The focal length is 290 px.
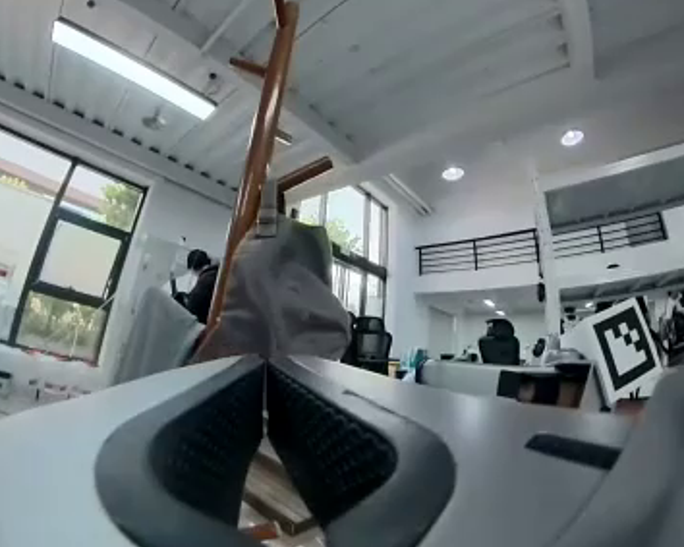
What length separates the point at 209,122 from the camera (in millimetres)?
2284

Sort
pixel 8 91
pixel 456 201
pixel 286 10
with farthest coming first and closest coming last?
pixel 456 201 → pixel 8 91 → pixel 286 10

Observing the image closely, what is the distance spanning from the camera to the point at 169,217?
307.0 cm

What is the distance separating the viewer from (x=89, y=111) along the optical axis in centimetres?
191.2

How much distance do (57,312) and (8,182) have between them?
4.869 feet

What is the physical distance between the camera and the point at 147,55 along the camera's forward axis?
4.695 feet

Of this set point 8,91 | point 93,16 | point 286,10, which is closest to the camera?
point 286,10

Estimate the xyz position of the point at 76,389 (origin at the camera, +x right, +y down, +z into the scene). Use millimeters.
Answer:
(-2267, 1209, 1948)

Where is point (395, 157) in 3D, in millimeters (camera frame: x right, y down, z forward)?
(501, -996, 2495)

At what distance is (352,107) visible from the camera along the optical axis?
2158 millimetres

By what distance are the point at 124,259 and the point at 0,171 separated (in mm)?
1717

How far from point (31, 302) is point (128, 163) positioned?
1898mm

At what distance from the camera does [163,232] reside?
3.02m

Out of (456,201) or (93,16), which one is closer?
(93,16)

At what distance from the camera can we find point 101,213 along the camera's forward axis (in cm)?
253.6

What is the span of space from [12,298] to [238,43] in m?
3.17

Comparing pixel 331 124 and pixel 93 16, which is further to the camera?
pixel 331 124

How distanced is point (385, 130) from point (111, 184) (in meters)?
3.11

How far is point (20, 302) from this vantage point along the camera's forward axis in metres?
1.84

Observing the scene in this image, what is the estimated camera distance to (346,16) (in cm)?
134.4

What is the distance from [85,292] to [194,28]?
114.37 inches

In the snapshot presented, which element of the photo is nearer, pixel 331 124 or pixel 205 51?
pixel 205 51

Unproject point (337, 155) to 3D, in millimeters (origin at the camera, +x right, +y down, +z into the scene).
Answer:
(-12, -1059, 2536)
